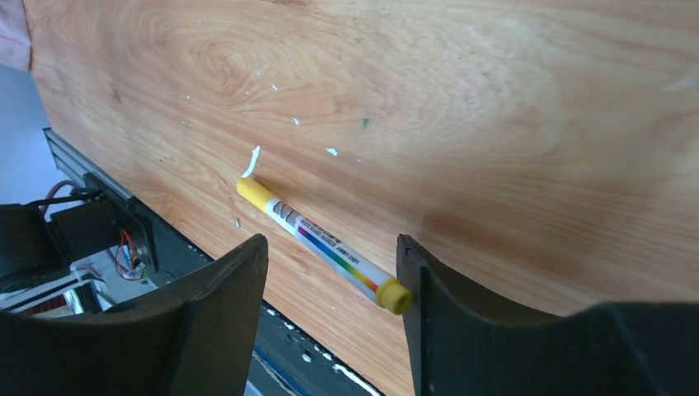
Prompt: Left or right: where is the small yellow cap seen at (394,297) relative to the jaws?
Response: Easy: right.

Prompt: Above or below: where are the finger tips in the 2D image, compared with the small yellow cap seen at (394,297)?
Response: The finger tips appear above the small yellow cap seen at (394,297) in the 2D image.

